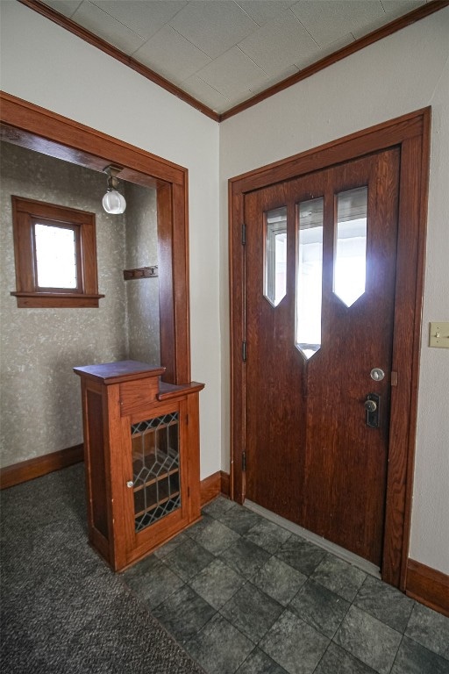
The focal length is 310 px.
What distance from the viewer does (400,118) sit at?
56.1 inches

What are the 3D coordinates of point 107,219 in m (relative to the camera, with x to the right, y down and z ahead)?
(-1.17, -1.17, 3.07)

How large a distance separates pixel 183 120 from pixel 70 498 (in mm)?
2764

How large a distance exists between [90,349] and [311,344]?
85.4 inches

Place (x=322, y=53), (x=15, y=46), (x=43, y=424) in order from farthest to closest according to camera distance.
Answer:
1. (x=43, y=424)
2. (x=322, y=53)
3. (x=15, y=46)

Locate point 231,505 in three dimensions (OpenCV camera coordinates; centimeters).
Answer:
(5, 121, 222)

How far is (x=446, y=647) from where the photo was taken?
4.17 ft

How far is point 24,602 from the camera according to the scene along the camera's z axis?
4.79ft

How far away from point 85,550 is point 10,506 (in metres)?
0.83

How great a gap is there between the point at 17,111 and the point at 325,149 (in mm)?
1478

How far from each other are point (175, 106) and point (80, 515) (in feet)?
9.02

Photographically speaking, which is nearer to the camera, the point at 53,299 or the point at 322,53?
the point at 322,53

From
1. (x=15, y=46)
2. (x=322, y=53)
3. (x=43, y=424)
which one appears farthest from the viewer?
(x=43, y=424)

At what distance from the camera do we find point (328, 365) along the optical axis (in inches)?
68.7

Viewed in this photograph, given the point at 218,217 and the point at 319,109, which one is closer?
the point at 319,109

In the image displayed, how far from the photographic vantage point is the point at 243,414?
2160 mm

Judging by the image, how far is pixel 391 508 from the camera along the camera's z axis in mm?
1547

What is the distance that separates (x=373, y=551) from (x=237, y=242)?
197cm

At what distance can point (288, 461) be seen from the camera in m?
1.95

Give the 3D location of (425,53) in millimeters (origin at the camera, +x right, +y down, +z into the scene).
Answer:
(888, -1248, 1358)

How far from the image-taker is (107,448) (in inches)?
62.5

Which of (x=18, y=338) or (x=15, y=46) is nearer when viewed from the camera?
(x=15, y=46)

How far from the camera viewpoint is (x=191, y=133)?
201cm
